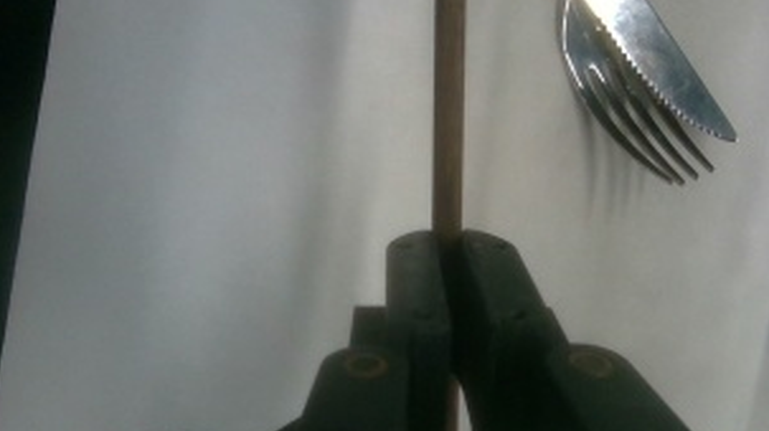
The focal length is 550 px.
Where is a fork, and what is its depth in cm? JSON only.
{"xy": [628, 107], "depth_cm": 16.2}
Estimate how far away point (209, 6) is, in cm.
13.7
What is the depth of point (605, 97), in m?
0.161
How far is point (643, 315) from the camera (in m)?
0.171
